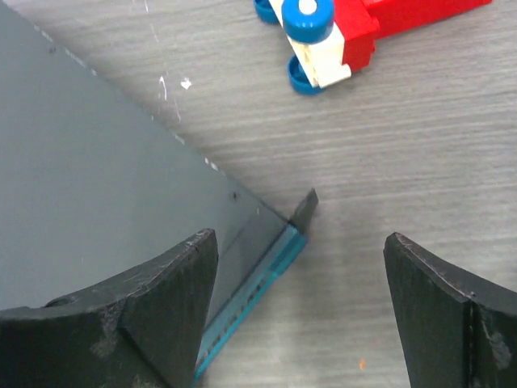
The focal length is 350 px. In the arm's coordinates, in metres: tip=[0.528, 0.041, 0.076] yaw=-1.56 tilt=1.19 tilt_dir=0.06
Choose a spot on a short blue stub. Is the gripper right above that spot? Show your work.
Short blue stub: at (307, 27)
Spot straight below the gripper: (312, 259)
Gap right in the image ≈ 0.005 m
Gap up in the image ≈ 0.102 m
Image right, in the arm's axes = (cos(yaw), sin(yaw)) = (cos(-1.56), sin(-1.56)) = (0.011, -1.000)
Image up, in the arm's axes = (-sin(yaw), cos(yaw)) = (1.000, 0.011)
Move = gap right * image right + gap up * image up = 0.005 * (0.011, -1.000) + 0.102 * (1.000, 0.011) = (0.102, -0.004) m
Goal = tip + move = (0.528, 0.041) + (0.102, -0.004) = (0.630, 0.037) m
Length of the move = sqrt(0.102^2 + (-0.004)^2) = 0.102 m
Lined up (within 0.02 m)? 0.102 >= 0.02, so no
